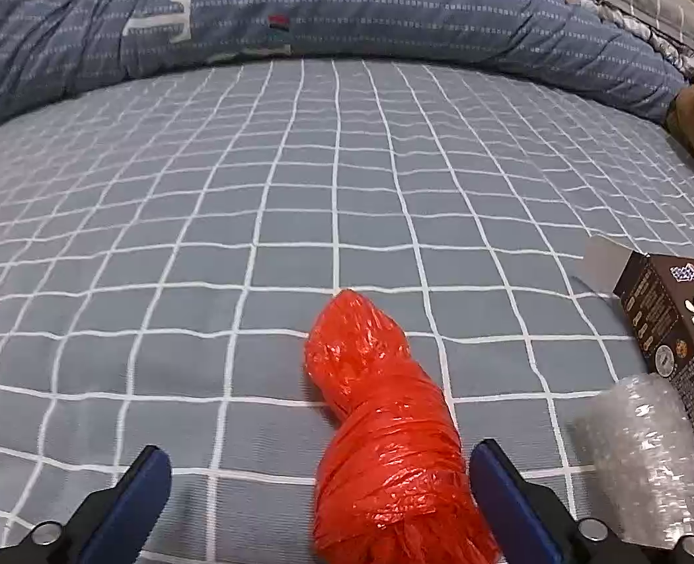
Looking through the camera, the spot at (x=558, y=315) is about 8.4 inches away.
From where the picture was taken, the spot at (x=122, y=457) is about 5.6 inches away.
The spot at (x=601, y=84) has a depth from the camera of 23.3 inches.
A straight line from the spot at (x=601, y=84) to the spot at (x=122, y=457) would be 34.0 inches long.
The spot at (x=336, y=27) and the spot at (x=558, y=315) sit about 22.4 inches from each other.
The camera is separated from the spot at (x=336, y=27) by 22.1 inches.
